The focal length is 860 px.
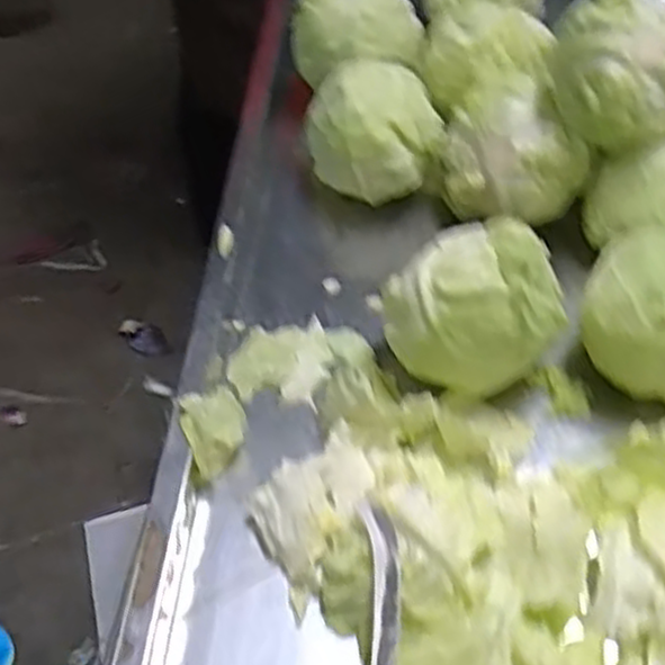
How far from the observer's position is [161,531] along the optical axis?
0.55 meters

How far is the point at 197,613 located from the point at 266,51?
0.64 meters

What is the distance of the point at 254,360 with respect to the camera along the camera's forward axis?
0.68 m

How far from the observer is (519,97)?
700 millimetres

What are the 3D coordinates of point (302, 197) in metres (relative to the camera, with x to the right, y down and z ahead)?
(-0.031, -0.136, 0.885)

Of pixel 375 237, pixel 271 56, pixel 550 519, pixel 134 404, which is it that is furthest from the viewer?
pixel 134 404

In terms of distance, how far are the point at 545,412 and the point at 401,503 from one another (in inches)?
6.29

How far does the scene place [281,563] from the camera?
1.824 feet

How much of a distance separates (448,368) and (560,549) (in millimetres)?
149

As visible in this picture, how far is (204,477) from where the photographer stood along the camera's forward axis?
60.5 centimetres

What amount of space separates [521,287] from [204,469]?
25.1 centimetres

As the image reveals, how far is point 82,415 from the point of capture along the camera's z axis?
176.1 centimetres

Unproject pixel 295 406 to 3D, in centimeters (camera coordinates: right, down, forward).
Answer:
(-2.9, 5.7, 66.1)

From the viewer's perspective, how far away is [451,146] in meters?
0.75

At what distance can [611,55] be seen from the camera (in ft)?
2.08

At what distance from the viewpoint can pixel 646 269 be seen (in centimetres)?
59.5

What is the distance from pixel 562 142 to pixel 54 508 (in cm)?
122.7

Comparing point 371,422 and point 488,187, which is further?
point 488,187

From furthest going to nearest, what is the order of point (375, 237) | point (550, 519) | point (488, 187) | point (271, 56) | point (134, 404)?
point (134, 404) → point (271, 56) → point (375, 237) → point (488, 187) → point (550, 519)

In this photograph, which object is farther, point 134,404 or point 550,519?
point 134,404

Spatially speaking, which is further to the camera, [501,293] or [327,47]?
[327,47]

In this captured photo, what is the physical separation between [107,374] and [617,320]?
4.916 ft

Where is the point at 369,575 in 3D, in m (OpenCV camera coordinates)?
(0.023, 0.147, 0.513)
